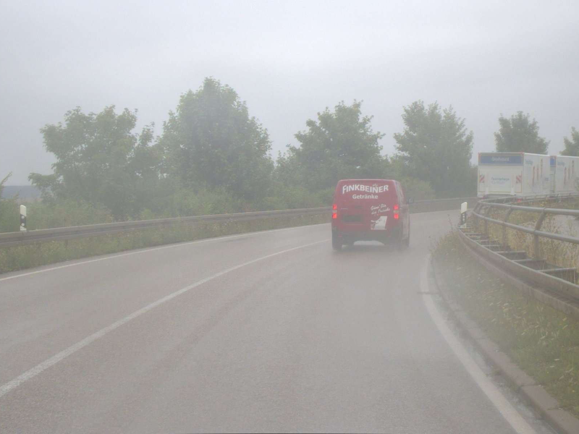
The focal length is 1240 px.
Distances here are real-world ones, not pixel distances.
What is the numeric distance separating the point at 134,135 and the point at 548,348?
113 ft

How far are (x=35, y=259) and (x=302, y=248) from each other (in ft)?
32.8

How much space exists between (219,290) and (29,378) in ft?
29.8

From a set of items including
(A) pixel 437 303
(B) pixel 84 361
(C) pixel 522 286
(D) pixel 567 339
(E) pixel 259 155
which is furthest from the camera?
(E) pixel 259 155

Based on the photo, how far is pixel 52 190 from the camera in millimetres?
45192

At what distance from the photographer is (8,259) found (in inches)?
928

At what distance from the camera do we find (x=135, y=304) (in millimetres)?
16862

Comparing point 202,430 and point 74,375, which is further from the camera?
point 74,375

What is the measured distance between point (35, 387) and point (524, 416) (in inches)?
147

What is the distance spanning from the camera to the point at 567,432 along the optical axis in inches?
308

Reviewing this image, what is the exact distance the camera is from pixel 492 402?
9.09m

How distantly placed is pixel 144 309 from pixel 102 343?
3.81m

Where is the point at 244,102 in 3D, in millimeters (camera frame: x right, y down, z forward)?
(-2119, -5278, 57628)

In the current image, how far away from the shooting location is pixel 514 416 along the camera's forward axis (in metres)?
8.57

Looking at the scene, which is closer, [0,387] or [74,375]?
[0,387]

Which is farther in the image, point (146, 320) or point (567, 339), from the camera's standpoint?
point (146, 320)

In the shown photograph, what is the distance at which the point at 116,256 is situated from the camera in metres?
28.9

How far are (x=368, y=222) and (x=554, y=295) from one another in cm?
2018

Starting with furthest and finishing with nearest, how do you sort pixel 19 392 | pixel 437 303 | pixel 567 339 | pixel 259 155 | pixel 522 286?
pixel 259 155, pixel 437 303, pixel 522 286, pixel 567 339, pixel 19 392

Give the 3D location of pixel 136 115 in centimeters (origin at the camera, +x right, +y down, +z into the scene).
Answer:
(-542, -357, 4383)

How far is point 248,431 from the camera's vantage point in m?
8.06

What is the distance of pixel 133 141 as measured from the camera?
141ft

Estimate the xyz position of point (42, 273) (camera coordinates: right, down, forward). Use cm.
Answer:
(-463, 104, 2320)
